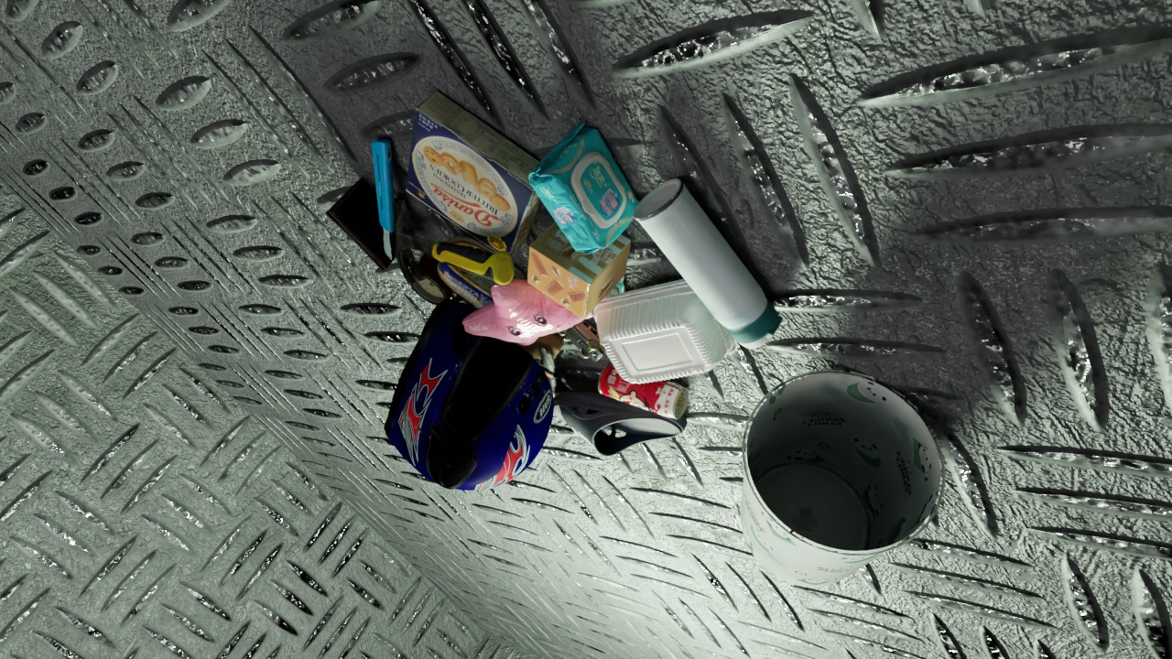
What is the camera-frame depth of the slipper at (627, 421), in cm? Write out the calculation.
Edges: (555, 397), (680, 432)
True size across the view ≈ 21.4 cm
Size in the image = √((680 - 555)² + (432 - 397)²) = 130 px
Focal length ≈ 840 px
Distance from the camera = focal length · true size / size in the image = 840 · 21.4 / 130 = 138.3 cm
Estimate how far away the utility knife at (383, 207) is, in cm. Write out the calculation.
Edges: (382, 138), (390, 260)
True size across the view ≈ 18.0 cm
Size in the image = √((390 - 382)² + (260 - 138)²) = 122 px
Distance from the camera = focal length · true size / size in the image = 840 · 18.0 / 122 = 123.9 cm
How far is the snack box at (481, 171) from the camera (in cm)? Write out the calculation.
Edges: (412, 126), (536, 212)
True size across the view ≈ 20.0 cm
Size in the image = √((536 - 412)² + (212 - 126)²) = 151 px
Distance from the camera = focal length · true size / size in the image = 840 · 20.0 / 151 = 111.3 cm
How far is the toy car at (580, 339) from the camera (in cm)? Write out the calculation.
Edges: (579, 323), (594, 360)
True size across the view ≈ 6.2 cm
Size in the image = √((594 - 579)² + (360 - 323)²) = 40 px
Distance from the camera = focal length · true size / size in the image = 840 · 6.2 / 40 = 130.2 cm
